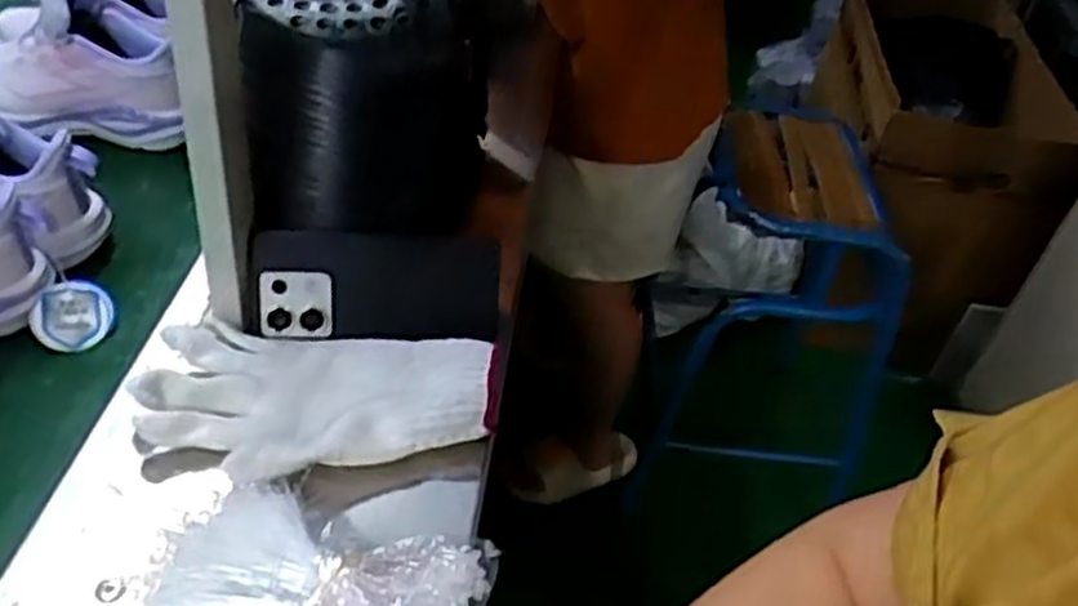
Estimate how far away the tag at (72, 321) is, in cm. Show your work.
Opposite edges: (28, 316), (116, 316)
Physical size ≈ 6.2 cm
Size in pixels = 116 - 28 = 88 px
Focal length ≈ 920 px
Depth = focal length × physical size / size in pixels = 920 × 6.2 / 88 = 64.8 cm
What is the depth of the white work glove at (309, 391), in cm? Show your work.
Opposite edges: (127, 389), (485, 416)
Physical size ≈ 22.1 cm
Size in pixels = √((485 - 127)² + (416 - 389)²) = 359 px
Depth = focal length × physical size / size in pixels = 920 × 22.1 / 359 = 56.6 cm
